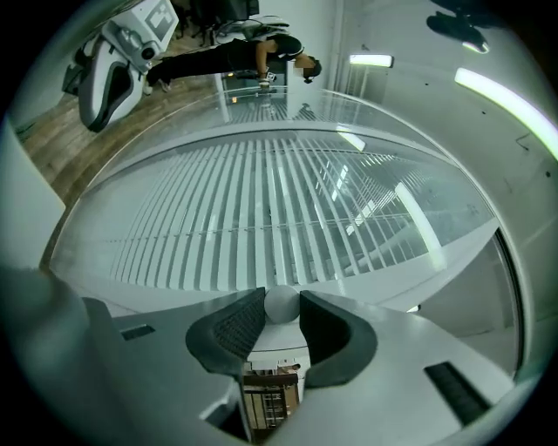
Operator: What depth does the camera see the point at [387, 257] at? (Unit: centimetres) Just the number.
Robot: 14.9
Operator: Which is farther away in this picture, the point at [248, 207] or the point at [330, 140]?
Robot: point at [330, 140]
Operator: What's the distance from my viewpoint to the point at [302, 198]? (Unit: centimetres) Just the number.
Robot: 21.4
